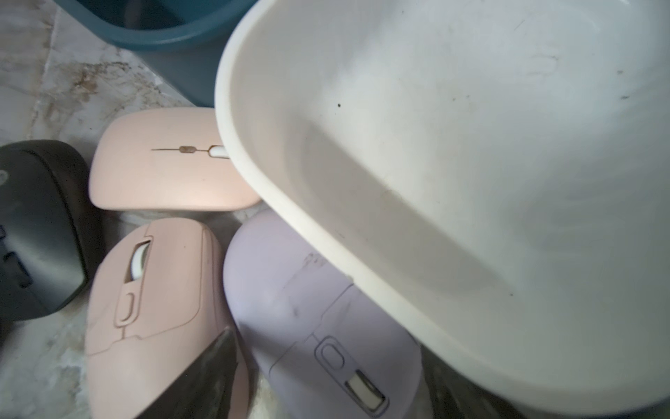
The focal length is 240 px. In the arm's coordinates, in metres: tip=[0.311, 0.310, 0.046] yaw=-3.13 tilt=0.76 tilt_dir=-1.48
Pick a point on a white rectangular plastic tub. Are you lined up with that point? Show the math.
White rectangular plastic tub: pixel (450, 136)
Spot straight below the gripper: (331, 342)
Offset right in the picture ≈ 0.067 m
Offset up in the picture ≈ 0.099 m
Picture right, in the arm's axes = (cos(yaw), sin(yaw)) = (cos(-3.13), sin(-3.13)) = (-1.000, -0.012)
Picture up, in the arm's axes = (-sin(yaw), cos(yaw)) = (0.012, -1.000)
Move = offset right * picture right + offset up * picture up = 0.067 * (-1.000, -0.012) + 0.099 * (0.012, -1.000) = (-0.066, -0.100) m
Goal = tip + move = (0.311, 0.310) + (-0.066, -0.100) = (0.245, 0.210) m
Length of the move = sqrt((-0.066)^2 + (-0.100)^2) = 0.120 m
Lined up (within 0.02 m)? 0.120 >= 0.02, so no
